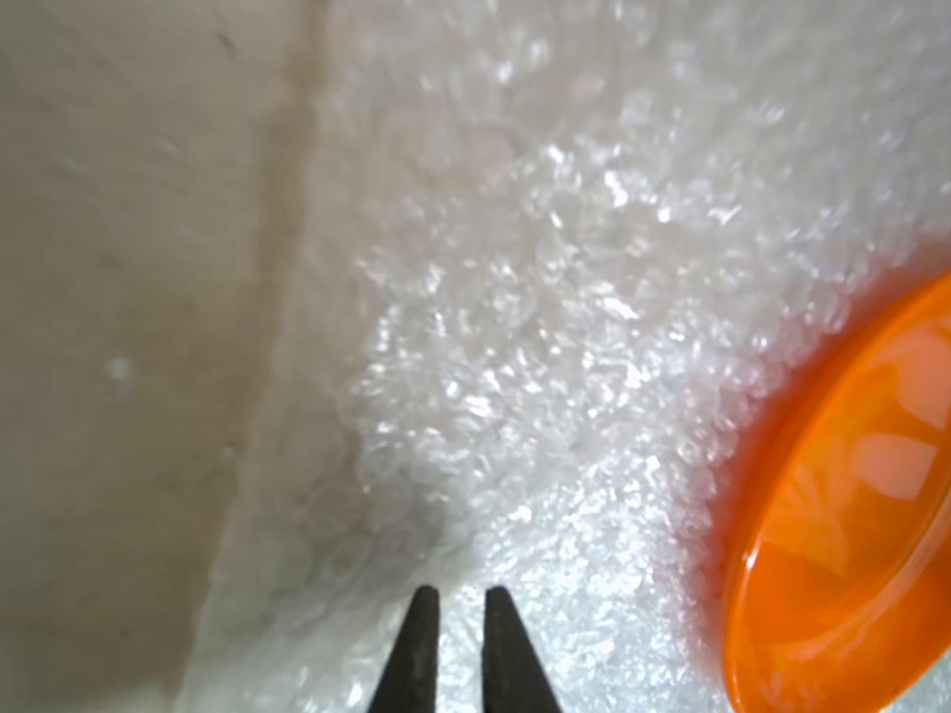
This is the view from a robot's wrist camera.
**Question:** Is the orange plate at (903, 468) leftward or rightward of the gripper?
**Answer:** right

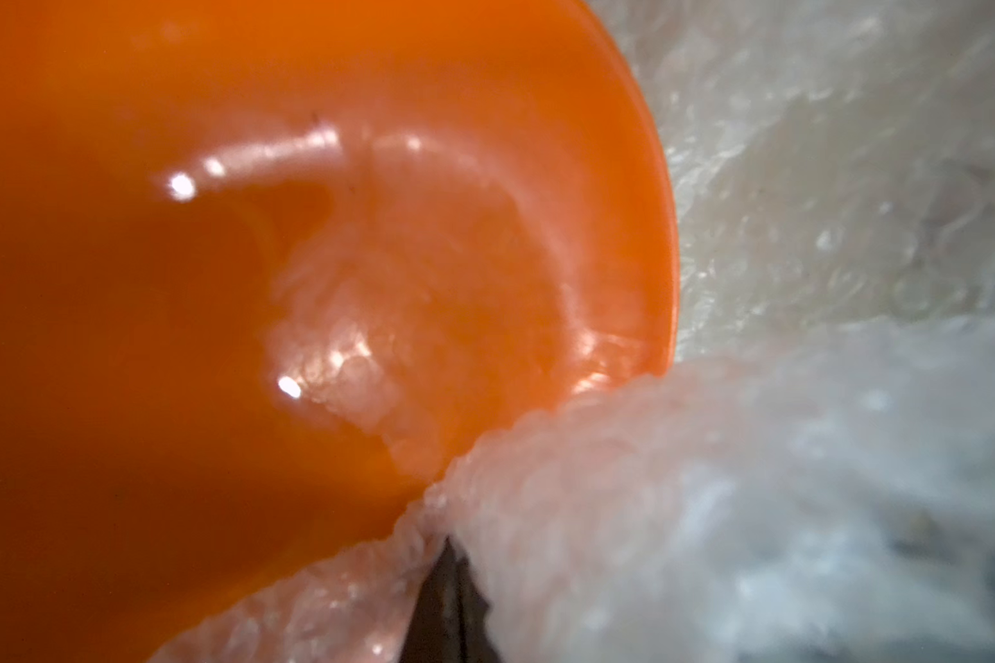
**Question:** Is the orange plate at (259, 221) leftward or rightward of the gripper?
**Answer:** left

